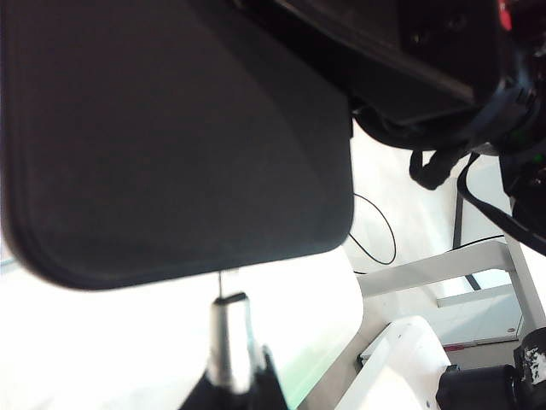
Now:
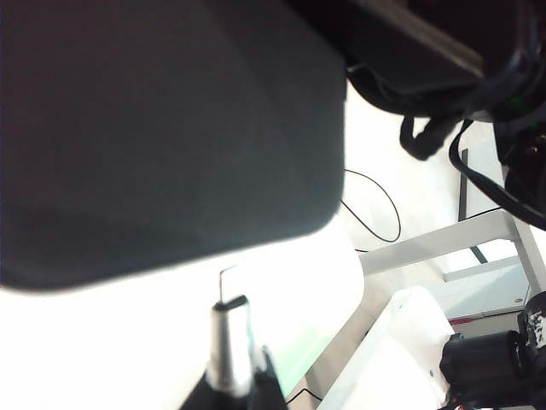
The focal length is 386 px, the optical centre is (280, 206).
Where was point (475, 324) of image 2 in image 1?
[468, 352]
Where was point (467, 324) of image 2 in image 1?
[459, 351]
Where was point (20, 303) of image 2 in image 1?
[38, 320]
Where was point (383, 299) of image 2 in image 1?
[375, 321]
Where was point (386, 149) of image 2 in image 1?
[384, 171]
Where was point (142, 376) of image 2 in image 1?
[148, 396]
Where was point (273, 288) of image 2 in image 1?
[276, 311]
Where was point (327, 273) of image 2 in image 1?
[328, 298]
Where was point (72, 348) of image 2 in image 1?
[84, 365]
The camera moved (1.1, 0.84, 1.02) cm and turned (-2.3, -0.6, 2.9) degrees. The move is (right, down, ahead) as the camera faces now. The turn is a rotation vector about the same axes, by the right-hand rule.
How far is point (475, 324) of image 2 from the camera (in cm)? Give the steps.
Match in image 1: (468, 352)
Lens distortion: small
Corrected for the turn = (468, 352) rotated by (2.3, 0.6, -2.9) degrees = (477, 326)
Disparity in x = 477 - 475 = 2 px, too small to triangulate
Depth by eye ≈ 118.2 cm
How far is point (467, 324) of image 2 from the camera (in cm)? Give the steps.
Match in image 1: (459, 351)
Lens distortion: small
Corrected for the turn = (459, 351) rotated by (2.3, 0.6, -2.9) degrees = (468, 325)
Disparity in x = 468 - 467 = 1 px, too small to triangulate
Depth by eye ≈ 120.9 cm
